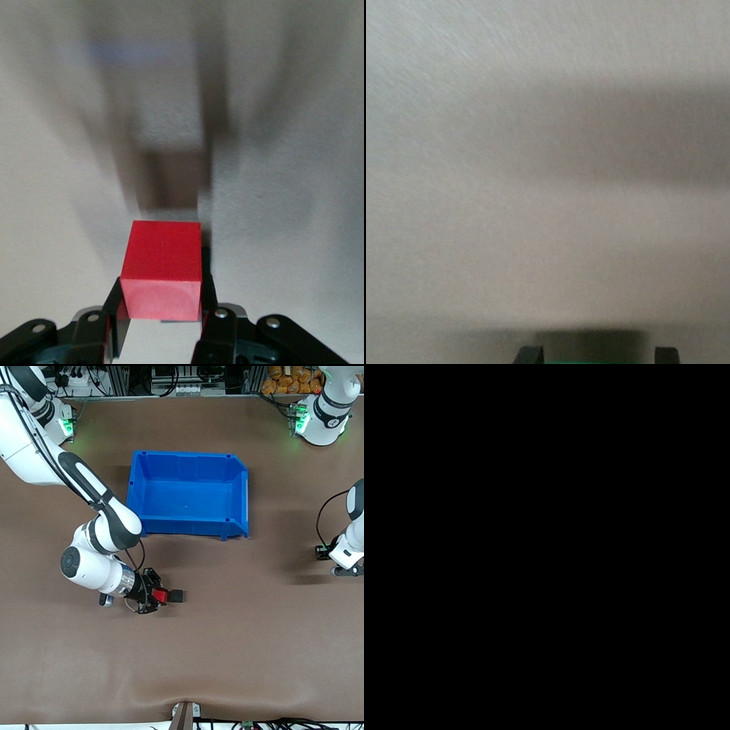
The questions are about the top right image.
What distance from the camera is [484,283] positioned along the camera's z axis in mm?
160

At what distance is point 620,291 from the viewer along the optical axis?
0.15 meters

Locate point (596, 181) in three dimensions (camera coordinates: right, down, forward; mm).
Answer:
(15, 0, 149)

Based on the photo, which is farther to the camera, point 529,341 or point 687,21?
point 529,341

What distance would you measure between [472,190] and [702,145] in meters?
0.07

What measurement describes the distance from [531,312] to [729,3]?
0.363 ft

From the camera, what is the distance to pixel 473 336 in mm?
164

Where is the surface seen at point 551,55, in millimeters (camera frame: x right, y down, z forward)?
(1, -36, 144)

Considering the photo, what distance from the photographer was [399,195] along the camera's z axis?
15.9 cm

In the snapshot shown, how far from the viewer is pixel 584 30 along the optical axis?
5.57 inches

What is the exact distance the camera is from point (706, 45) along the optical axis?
0.449ft

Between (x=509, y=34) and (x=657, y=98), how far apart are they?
4.6cm

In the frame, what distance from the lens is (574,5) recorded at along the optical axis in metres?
0.14

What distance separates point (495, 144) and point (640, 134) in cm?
4.3

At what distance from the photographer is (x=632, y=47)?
140mm

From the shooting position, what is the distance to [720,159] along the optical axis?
0.466 feet

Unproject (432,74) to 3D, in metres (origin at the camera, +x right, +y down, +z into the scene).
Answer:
(-0.032, -0.031, 0.150)

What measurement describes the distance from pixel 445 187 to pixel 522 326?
5.1 centimetres

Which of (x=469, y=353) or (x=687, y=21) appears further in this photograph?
(x=469, y=353)
